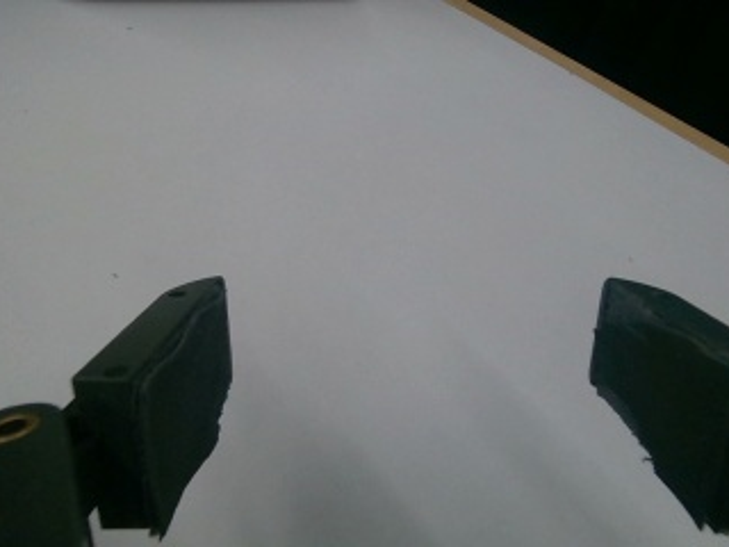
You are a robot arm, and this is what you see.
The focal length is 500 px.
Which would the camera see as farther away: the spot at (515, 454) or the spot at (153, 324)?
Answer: spot at (515, 454)
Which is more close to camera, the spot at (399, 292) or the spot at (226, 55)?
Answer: spot at (399, 292)
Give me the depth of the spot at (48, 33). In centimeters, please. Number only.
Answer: 26.1
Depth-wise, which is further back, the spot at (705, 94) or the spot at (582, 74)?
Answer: spot at (705, 94)
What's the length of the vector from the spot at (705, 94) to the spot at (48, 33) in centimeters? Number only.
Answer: 162.9
